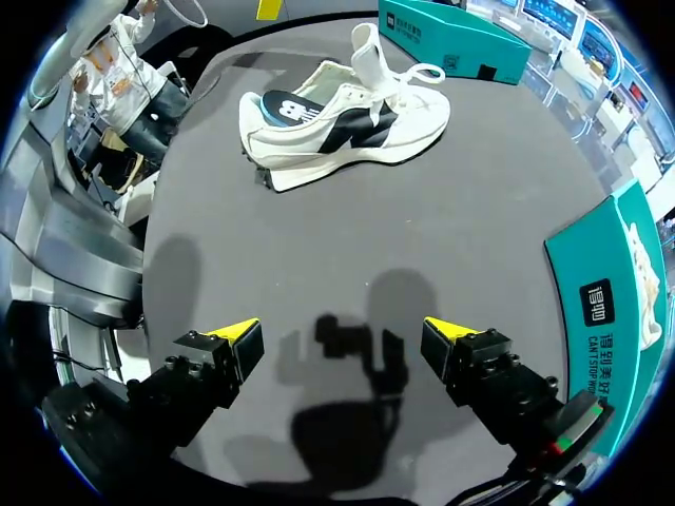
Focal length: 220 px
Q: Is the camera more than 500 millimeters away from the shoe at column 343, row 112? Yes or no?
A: No
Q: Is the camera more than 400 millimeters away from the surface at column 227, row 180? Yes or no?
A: No
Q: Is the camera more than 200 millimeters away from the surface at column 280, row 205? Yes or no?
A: Yes
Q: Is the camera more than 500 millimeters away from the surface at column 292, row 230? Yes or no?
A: No
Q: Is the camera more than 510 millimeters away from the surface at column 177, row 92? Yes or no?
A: Yes
